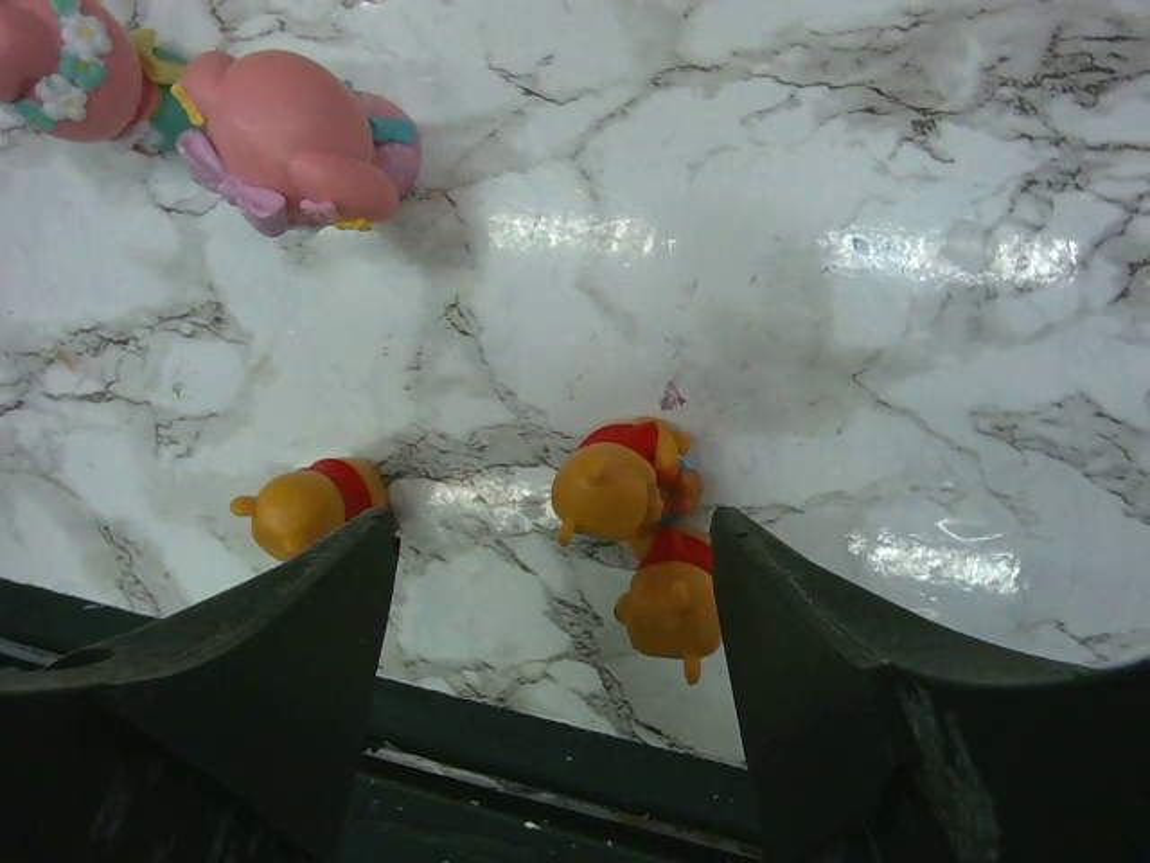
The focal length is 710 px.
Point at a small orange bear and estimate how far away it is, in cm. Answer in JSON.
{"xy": [306, 504], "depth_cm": 19.2}
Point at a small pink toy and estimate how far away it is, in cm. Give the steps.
Position in the image: (297, 148)
Endpoints: (174, 88), (398, 203)
Size in the image = sqrt((398 - 174)^2 + (203 - 88)^2) = 252 px
Real size ≈ 5.9 cm
Distance from the camera = focal length * real size / size in the image = 710 * 5.9 / 252 = 16.6 cm
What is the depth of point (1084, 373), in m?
0.179
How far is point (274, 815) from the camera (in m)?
0.090
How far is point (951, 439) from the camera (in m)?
0.188
